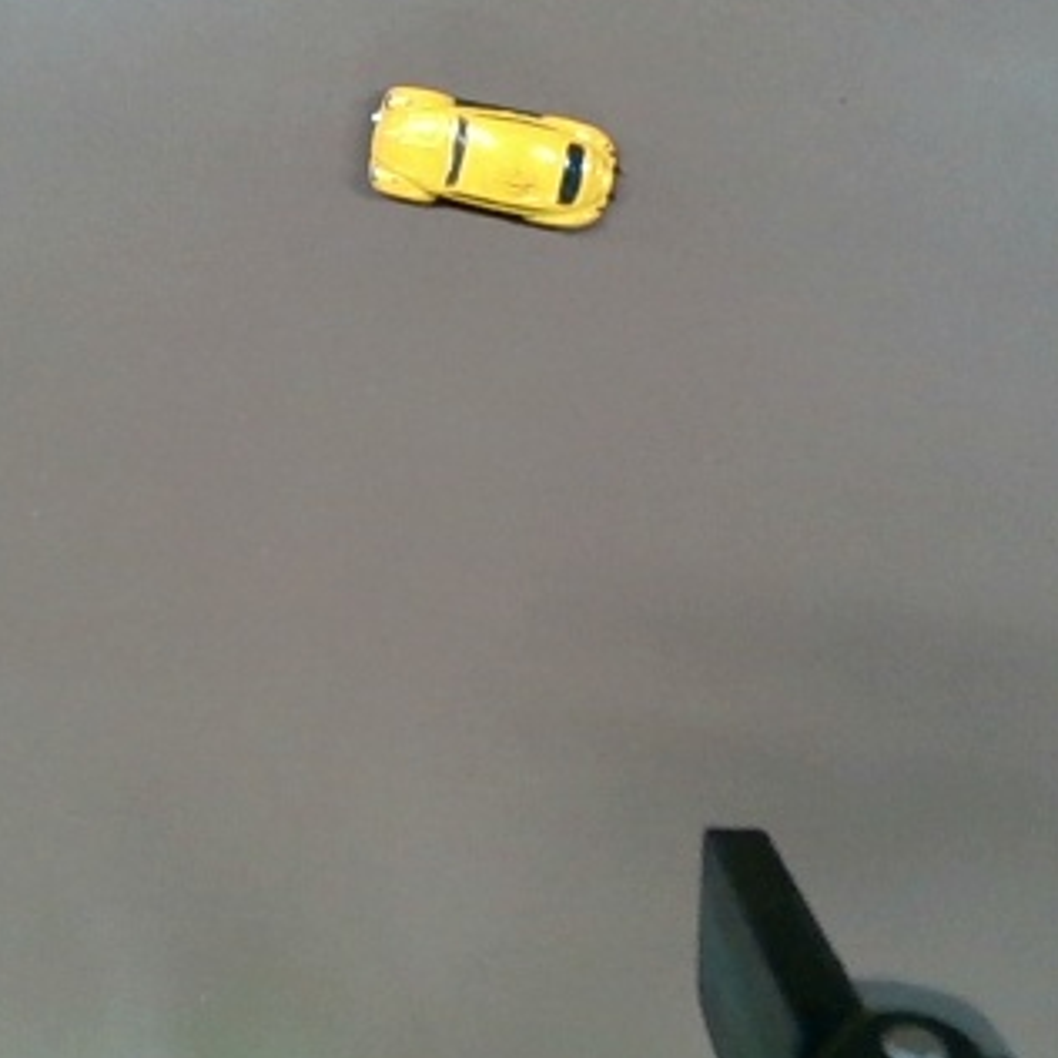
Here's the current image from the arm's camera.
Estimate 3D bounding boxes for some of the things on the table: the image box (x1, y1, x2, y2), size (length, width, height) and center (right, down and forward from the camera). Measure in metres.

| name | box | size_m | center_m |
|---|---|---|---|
| yellow toy car | [368, 87, 619, 228] | [0.104, 0.048, 0.034] | [-0.015, -0.160, 0.551] |

